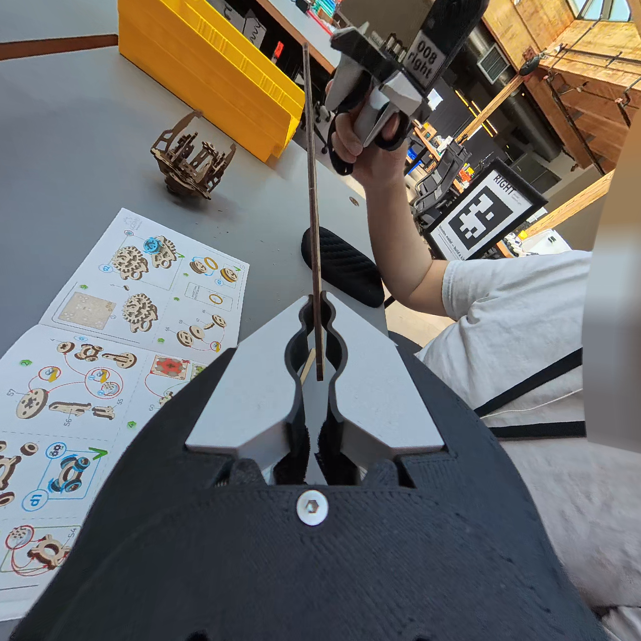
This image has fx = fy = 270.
* **the spot at [338, 11] to the spot at [81, 208] depth separation:** 4.460m.
* **distance from camera to the spot at [36, 558]:** 0.139m.
* **distance the spot at [81, 208] to the spot at [150, 291]:** 0.106m.
